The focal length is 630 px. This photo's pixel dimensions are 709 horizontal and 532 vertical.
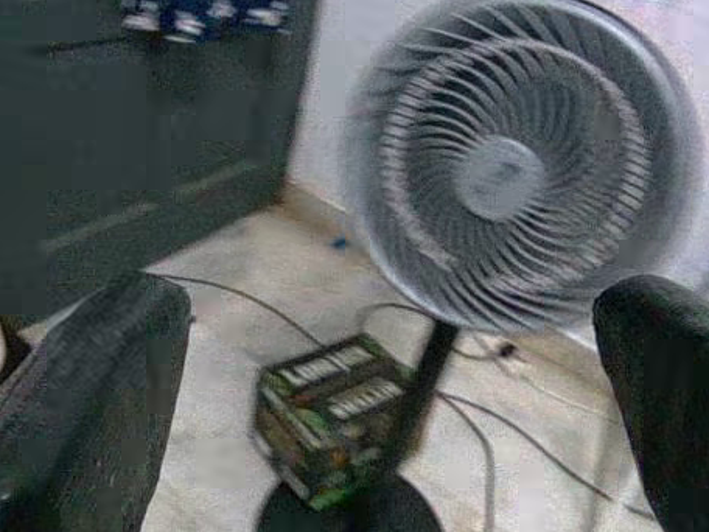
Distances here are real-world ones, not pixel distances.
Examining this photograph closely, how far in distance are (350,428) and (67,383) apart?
861 mm

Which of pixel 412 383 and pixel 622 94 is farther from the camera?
pixel 412 383

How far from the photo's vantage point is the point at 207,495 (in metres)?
0.935

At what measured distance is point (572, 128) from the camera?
17.84 inches

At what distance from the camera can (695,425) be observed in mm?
75

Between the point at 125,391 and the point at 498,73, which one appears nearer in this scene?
the point at 125,391

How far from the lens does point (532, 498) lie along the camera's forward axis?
1.044 meters

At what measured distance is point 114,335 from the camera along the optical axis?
74 mm

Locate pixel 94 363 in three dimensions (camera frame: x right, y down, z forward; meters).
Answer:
(-0.029, 0.011, 0.069)

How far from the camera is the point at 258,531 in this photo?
2.956 feet

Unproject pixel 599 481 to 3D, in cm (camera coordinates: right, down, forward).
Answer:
(42.6, 37.5, 109.7)

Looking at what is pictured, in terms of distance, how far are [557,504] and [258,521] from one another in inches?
19.41

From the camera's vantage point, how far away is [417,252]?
51.7 centimetres

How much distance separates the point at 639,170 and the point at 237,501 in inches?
29.48

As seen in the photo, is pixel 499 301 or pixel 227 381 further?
pixel 227 381

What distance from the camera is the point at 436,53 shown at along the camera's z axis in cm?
46.4

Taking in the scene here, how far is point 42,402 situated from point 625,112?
1.488 ft

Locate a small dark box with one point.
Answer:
[333,416]
